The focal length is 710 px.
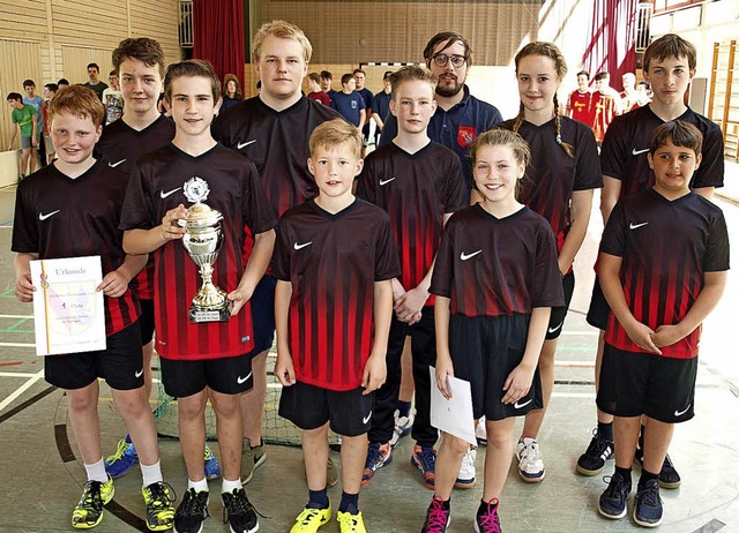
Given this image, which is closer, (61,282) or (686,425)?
(61,282)

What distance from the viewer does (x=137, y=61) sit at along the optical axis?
334cm

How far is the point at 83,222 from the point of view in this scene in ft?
9.61

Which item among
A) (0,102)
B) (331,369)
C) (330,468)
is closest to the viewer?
(331,369)

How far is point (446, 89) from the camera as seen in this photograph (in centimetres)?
350

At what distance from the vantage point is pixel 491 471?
2.99 m

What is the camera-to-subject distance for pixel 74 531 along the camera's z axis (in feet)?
10.2

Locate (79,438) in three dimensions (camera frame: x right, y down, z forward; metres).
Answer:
(-1.30, 0.78, 3.18)

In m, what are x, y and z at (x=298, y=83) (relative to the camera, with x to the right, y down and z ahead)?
(-0.32, -0.84, 3.23)

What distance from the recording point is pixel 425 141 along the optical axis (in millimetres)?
3246

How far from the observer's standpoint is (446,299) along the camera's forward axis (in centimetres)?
290

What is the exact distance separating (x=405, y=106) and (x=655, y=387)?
65.3 inches

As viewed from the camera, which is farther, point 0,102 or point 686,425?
point 0,102

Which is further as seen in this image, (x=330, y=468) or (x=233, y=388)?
(x=330, y=468)

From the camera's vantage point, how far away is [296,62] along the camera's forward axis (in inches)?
125

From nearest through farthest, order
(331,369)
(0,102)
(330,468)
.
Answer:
(331,369)
(330,468)
(0,102)

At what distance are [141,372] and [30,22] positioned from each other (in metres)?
13.9

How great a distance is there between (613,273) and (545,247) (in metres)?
0.51

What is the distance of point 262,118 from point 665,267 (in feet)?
6.24

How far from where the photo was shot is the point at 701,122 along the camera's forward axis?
3.37 m

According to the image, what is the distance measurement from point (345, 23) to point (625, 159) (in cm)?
2126

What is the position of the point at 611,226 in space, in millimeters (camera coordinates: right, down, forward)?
(1072, -176, 3133)

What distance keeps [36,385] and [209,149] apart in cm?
269
